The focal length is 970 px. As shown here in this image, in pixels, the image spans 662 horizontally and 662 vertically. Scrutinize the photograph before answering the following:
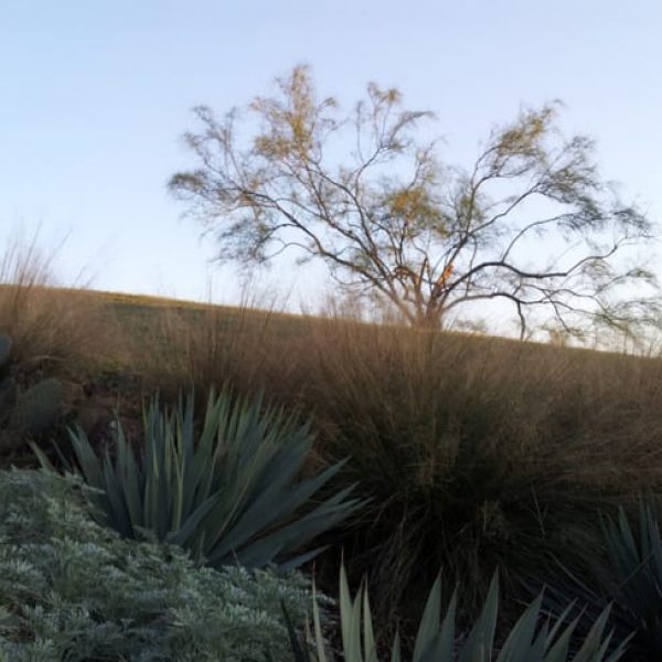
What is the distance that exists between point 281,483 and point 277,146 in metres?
19.0

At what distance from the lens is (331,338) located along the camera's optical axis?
7797mm

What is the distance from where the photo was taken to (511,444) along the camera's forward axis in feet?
20.9

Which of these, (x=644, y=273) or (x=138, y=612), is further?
(x=644, y=273)

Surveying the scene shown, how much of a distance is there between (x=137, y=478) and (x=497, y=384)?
280 cm

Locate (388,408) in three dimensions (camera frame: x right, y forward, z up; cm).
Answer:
(39, 654, -52)

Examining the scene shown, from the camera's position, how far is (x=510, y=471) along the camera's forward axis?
249 inches

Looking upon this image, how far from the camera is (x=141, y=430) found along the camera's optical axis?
25.3 ft

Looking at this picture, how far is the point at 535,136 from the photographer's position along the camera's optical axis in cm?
2305

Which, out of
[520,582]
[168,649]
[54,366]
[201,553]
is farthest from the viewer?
[54,366]

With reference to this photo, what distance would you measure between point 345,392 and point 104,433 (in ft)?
6.71

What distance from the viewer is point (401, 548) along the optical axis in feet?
19.6

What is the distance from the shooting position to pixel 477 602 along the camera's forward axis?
5781mm

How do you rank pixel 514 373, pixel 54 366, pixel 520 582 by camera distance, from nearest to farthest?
pixel 520 582 → pixel 514 373 → pixel 54 366

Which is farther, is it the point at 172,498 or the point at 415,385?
the point at 415,385

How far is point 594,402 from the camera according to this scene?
7.33m

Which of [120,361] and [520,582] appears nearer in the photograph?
[520,582]

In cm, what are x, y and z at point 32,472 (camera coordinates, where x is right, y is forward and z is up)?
(-140, 455, -66)

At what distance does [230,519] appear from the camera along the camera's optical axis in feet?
16.6

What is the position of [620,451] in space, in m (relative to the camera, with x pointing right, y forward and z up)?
(2.03, 6.80, -0.84)

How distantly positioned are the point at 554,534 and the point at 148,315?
8.91 metres

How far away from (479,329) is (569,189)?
1474 cm

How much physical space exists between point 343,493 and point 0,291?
540cm
